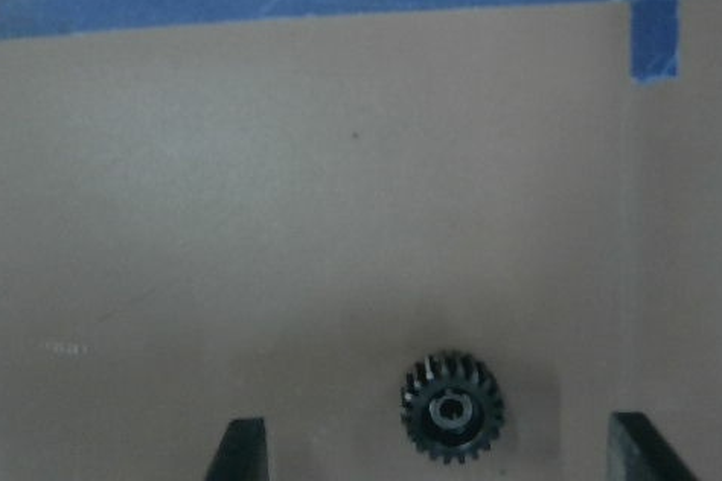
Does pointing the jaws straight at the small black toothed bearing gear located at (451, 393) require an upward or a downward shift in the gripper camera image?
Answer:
Up
